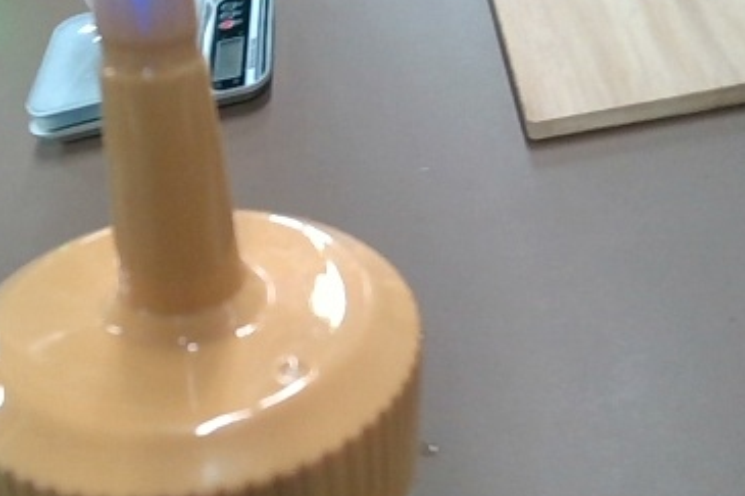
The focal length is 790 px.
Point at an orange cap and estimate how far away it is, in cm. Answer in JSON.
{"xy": [182, 397], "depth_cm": 6.9}
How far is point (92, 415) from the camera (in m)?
0.068
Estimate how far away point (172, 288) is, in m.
0.076
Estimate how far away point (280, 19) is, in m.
0.686
